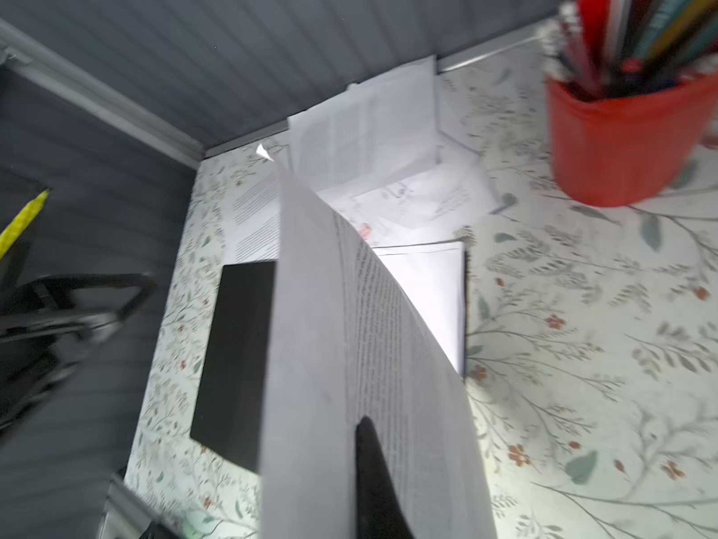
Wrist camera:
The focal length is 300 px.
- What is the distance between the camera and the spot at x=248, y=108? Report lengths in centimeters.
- Around 64.1 centimeters.
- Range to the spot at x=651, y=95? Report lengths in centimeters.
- I'd say 17.4 centimeters.
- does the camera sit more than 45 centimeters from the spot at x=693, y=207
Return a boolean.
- False
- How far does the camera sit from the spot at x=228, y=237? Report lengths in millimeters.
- 634 millimeters.
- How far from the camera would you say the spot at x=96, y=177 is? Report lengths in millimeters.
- I'd estimate 645 millimeters.
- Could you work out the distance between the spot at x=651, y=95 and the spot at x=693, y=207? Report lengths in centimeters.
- It comes to 16.5 centimeters.
